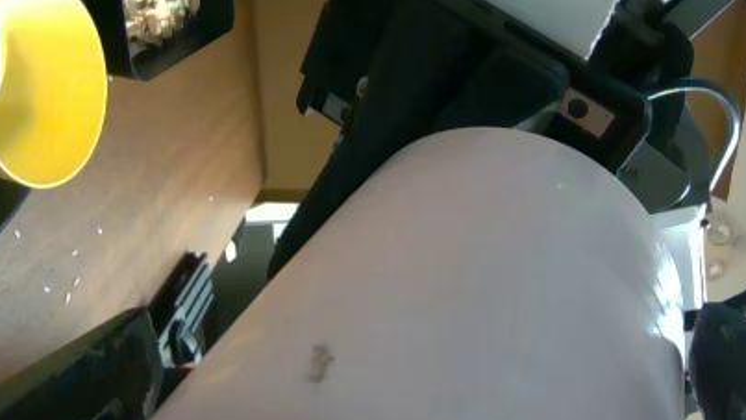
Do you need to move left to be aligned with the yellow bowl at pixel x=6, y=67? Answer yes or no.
Yes.
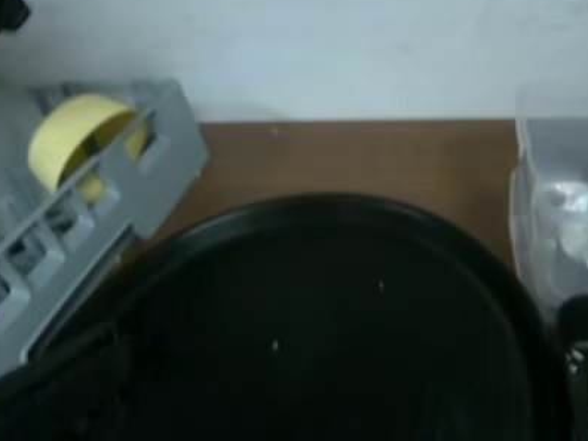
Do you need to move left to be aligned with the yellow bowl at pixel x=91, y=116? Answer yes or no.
Yes.
